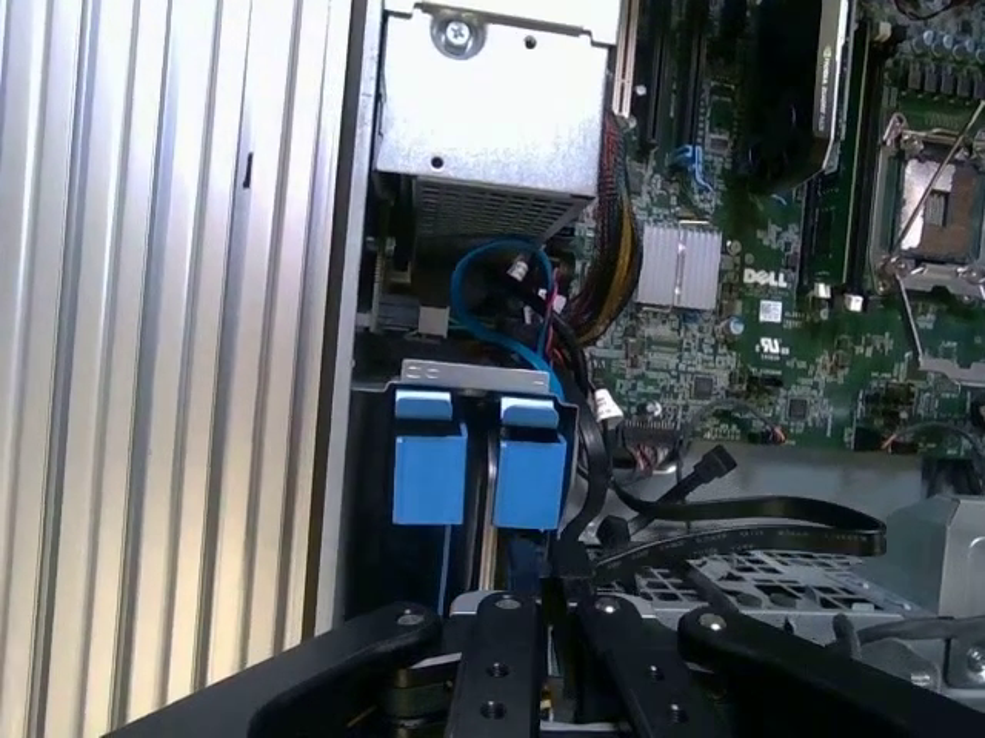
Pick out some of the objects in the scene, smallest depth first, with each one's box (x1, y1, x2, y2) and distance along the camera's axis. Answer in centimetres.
silver metal power supply: [376, 0, 620, 238], 16.7 cm
black flat cable: [559, 372, 611, 543], 21.8 cm
blue cable: [451, 238, 563, 398], 24.0 cm
multicolored wire bundle: [563, 114, 643, 346], 24.9 cm
black graphics card: [739, 0, 854, 192], 26.8 cm
black flat cable: [611, 444, 737, 515], 30.4 cm
blue cable: [671, 145, 713, 192], 30.9 cm
green motherboard: [589, 2, 985, 450], 33.7 cm
metal CPU socket: [870, 118, 985, 301], 34.2 cm

